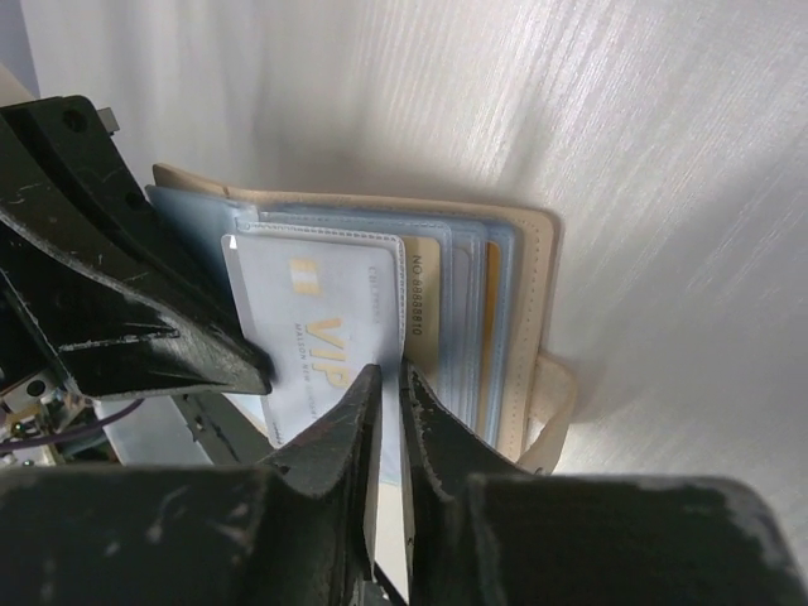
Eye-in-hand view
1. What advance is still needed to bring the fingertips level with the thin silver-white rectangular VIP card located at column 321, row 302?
1.3 centimeters
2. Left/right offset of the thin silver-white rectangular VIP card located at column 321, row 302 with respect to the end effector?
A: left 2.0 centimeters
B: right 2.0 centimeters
A
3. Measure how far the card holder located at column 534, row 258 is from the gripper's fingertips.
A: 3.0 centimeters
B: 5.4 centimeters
B
